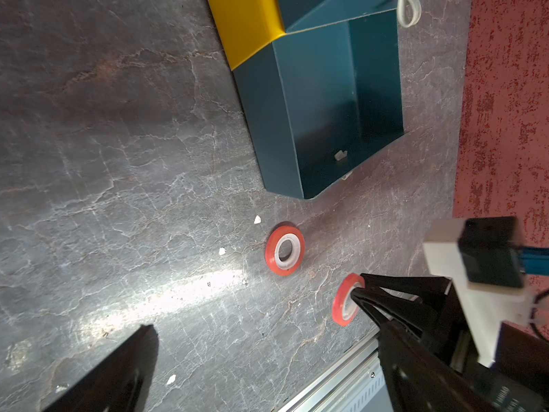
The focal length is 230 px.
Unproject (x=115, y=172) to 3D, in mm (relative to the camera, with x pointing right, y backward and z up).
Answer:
(-117, -167, 23)

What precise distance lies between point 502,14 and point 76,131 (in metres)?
0.84

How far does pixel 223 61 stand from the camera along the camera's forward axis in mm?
206

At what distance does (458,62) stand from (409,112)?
253 millimetres

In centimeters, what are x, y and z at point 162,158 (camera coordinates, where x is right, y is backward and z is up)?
(-9.1, -18.5, 3.6)

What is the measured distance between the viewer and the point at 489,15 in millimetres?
556

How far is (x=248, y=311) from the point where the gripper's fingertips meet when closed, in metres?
0.17

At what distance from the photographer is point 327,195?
12.28 inches

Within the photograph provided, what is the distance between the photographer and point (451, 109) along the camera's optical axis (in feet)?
1.75

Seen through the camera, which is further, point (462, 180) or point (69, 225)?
point (462, 180)

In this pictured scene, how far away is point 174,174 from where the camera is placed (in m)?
0.19

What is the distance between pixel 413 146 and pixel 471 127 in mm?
308

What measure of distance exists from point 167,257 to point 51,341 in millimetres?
87

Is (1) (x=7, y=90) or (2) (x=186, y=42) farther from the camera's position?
(2) (x=186, y=42)

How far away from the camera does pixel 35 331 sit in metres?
0.15

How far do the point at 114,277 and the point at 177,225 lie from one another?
58 mm

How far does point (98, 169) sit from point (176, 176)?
0.05 metres

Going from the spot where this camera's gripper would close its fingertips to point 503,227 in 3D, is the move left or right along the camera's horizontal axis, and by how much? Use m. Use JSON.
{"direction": "right", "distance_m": 0.140}

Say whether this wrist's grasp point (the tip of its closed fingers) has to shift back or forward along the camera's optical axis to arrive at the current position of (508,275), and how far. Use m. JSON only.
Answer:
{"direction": "forward", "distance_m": 0.040}

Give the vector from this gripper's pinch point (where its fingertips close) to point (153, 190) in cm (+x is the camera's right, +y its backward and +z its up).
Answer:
(-9.5, -8.8, 6.1)

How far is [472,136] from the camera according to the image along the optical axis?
614 mm

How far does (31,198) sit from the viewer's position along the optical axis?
0.14m

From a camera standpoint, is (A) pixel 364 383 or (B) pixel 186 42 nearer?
(B) pixel 186 42

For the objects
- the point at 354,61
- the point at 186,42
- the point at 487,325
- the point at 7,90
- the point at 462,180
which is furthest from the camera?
the point at 462,180

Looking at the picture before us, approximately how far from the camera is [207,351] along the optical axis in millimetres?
228

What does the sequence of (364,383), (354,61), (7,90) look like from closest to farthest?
1. (7,90)
2. (354,61)
3. (364,383)

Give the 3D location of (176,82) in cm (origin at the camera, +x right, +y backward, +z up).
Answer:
(-8.0, -18.5, 9.4)
